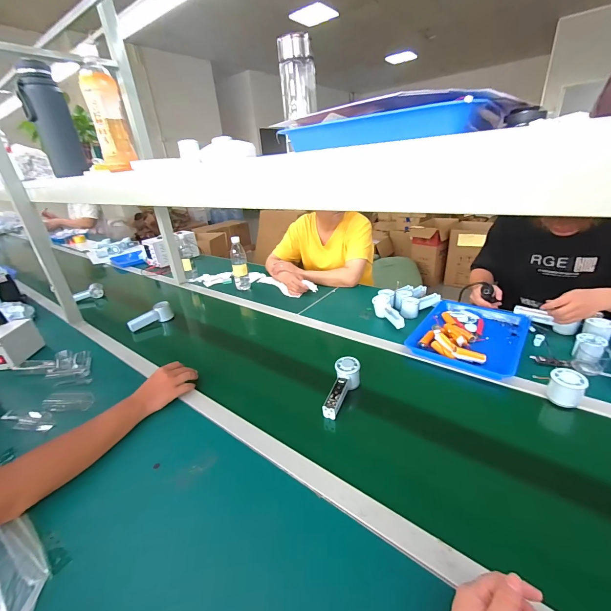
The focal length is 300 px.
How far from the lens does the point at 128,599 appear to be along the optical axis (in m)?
0.409

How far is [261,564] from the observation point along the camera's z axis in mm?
433

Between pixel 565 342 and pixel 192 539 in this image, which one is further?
pixel 565 342

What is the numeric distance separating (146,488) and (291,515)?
0.271 meters

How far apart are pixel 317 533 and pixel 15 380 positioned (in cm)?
93.7

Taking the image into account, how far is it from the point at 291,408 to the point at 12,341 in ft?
2.980

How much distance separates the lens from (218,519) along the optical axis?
48.4 cm

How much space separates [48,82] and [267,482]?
106.3 centimetres

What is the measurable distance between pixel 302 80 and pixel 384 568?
814 millimetres

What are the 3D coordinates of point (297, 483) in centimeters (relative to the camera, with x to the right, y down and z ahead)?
(-1.4, 30.1, 51.1)

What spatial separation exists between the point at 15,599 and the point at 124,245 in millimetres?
2416

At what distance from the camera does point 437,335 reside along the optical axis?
80.9cm

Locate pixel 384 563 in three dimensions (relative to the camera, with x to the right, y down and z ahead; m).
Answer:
(0.109, 0.354, 0.415)

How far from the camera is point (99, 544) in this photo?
464 mm

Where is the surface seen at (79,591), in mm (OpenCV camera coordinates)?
(-309, 391, 413)

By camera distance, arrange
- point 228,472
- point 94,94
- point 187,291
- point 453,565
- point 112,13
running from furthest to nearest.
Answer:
point 187,291
point 112,13
point 94,94
point 228,472
point 453,565

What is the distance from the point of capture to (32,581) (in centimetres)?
42.2

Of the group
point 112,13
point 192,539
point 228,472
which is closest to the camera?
point 192,539

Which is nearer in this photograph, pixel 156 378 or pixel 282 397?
pixel 156 378

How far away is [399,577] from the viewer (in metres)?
0.402

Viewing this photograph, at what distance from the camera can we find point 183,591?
41.6 cm

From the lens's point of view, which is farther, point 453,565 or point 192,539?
point 192,539

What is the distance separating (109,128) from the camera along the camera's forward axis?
62.6 cm
